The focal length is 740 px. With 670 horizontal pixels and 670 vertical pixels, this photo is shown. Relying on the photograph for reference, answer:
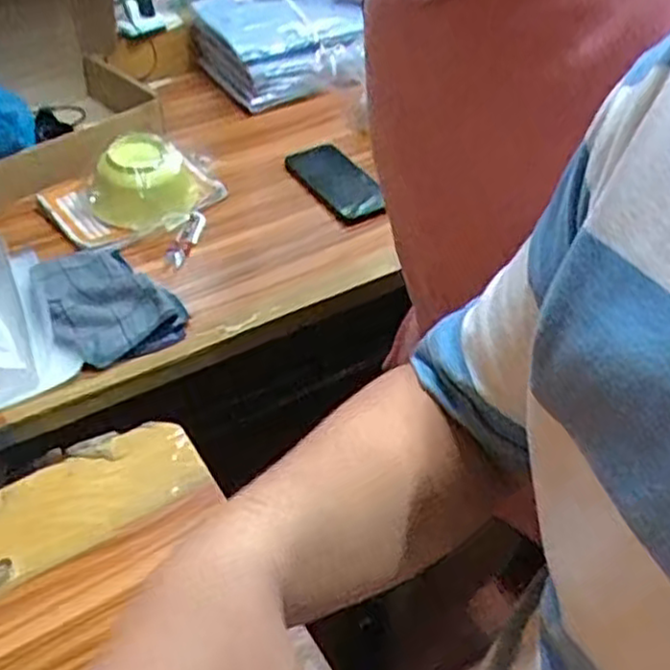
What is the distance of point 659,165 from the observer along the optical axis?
0.849ft

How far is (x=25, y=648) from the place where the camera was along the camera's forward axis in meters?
0.558

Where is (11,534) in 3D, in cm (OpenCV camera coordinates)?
(-26.7, 16.4, 61.8)

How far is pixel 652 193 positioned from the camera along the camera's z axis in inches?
10.18

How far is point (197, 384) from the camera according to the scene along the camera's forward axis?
31.76 inches

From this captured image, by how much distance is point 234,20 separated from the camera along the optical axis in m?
1.149

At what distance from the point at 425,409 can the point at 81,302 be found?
528 mm

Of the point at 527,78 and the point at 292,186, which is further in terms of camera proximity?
the point at 292,186

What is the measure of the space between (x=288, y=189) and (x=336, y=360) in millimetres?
269

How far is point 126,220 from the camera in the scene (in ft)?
2.935

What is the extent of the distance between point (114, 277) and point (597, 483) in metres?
0.652

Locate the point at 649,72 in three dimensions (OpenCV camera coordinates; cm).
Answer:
(12.0, -10.0, 28.1)

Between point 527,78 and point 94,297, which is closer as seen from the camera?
point 527,78

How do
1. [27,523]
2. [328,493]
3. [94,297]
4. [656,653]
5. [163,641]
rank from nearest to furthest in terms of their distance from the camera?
[163,641], [656,653], [328,493], [27,523], [94,297]

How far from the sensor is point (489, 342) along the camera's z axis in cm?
36.6

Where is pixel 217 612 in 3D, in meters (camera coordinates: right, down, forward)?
(-0.036, 0.084, 0.227)

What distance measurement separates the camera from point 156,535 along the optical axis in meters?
0.624

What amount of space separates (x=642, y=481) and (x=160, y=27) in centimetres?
116.8

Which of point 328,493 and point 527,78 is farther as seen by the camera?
point 527,78

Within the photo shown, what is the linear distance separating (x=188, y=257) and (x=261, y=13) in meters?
0.525

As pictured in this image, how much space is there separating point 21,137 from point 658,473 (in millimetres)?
949

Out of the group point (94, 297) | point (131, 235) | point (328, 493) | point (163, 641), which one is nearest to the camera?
point (163, 641)

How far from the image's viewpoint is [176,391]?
798 mm
